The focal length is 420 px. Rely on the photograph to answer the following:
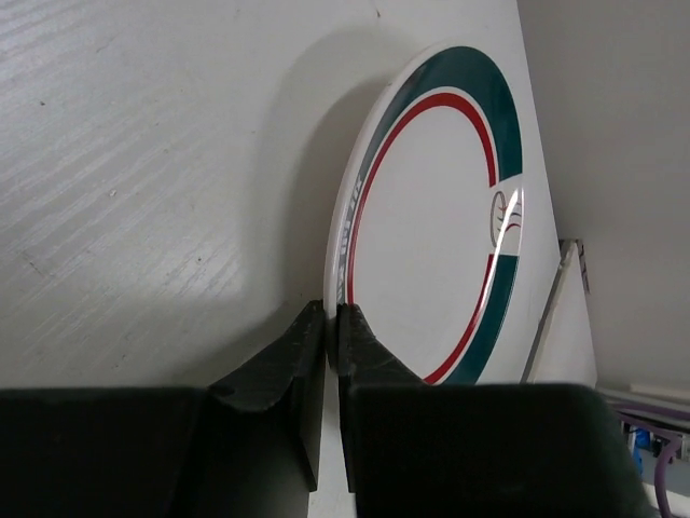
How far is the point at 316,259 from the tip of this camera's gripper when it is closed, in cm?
2.0

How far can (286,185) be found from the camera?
138 millimetres

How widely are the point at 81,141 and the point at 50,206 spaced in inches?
0.60

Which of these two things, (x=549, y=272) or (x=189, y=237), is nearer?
(x=189, y=237)

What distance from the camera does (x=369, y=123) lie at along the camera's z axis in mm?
142

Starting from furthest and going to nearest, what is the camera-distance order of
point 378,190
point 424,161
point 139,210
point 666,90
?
point 666,90, point 424,161, point 378,190, point 139,210

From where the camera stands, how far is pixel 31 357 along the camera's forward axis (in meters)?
0.085

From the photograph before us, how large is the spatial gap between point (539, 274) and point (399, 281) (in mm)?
261

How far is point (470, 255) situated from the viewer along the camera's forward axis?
234 millimetres

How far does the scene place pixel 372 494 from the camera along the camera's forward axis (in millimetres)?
29

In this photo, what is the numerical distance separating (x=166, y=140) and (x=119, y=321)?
0.045 m

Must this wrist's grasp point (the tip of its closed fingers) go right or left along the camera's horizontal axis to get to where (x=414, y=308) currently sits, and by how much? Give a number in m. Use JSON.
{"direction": "right", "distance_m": 0.037}

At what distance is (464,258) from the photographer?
0.752 feet

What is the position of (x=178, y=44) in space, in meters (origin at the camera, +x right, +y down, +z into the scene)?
(-0.042, -0.055, 0.104)

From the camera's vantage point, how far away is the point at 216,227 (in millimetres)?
117

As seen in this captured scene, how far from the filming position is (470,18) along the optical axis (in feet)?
0.820

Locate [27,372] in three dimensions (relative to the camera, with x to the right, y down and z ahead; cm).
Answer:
(-6.5, 2.2, 8.5)

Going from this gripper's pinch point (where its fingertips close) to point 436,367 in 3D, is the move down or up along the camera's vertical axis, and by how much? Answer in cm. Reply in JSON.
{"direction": "down", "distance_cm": 3.6}

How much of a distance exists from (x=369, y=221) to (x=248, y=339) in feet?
0.214

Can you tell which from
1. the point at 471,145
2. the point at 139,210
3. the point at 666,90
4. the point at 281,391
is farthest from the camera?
the point at 666,90

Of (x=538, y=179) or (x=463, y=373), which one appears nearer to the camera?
(x=463, y=373)

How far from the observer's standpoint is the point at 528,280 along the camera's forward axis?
0.367 metres

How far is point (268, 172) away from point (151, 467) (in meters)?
0.111

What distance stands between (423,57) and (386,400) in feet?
0.507

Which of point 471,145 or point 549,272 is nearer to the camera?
point 471,145

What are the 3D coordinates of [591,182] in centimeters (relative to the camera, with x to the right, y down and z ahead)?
(25.2, -8.5, 43.3)

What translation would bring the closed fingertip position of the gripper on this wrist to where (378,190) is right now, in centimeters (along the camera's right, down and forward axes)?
(1.8, -4.6, 1.9)
